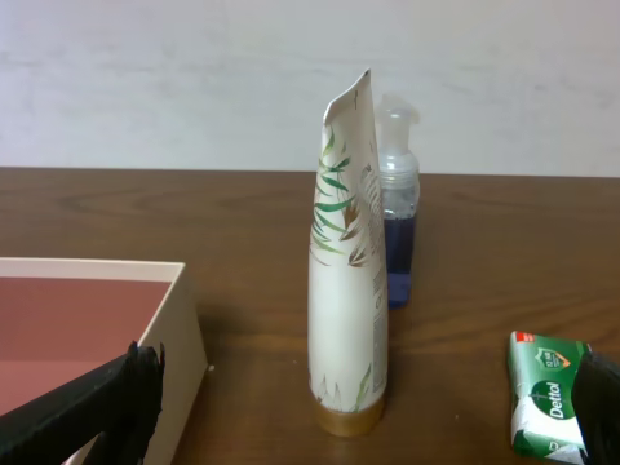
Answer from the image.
[request] Lateral shift needed to align the end effector with the green soap pack? Measure in cm.
[reply] Right 11.0 cm.
[request] In the left-right direction, how far is the white tube from the fingers? Measure in cm.
[reply] Left 0.9 cm.
[request] How far apart are the fingertips and the pump bottle? Measure in cm.
[reply] 23.4 cm.
[request] remaining end effector advance to the green soap pack? Measure in cm.
[reply] 11.1 cm.
